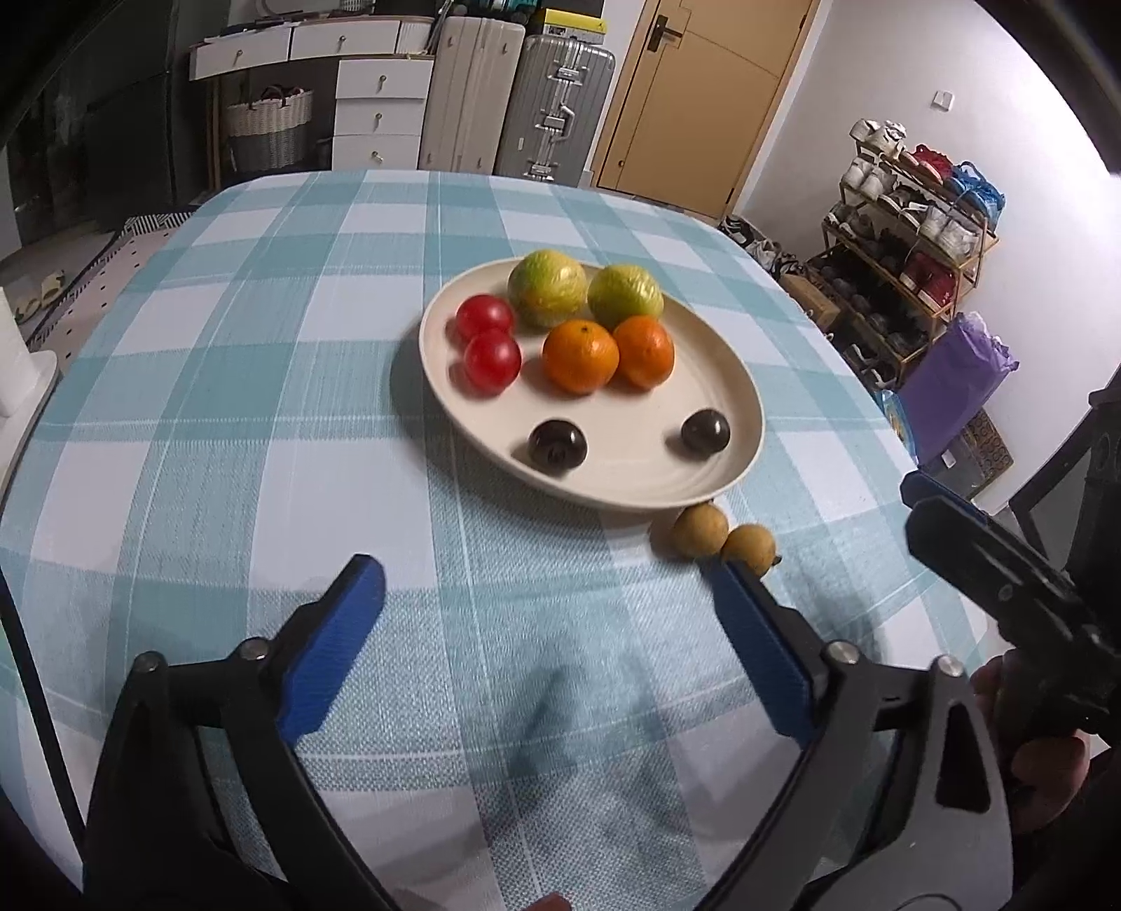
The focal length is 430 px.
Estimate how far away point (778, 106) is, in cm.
161.0
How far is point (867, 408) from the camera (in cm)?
33.6
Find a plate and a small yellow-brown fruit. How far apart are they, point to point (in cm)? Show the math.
Plate: at (636, 466), depth ≈ 21.1 cm
Small yellow-brown fruit: at (698, 532), depth ≈ 17.4 cm
Gap in the image plane ≈ 3.4 cm
Depth gap = 21.1 - 17.4 = 3.7 cm
Straight-line distance = √(gap in the image plane² + depth gap²) = √(3.4² + 3.7²) = 5.0 cm
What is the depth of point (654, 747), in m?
0.13
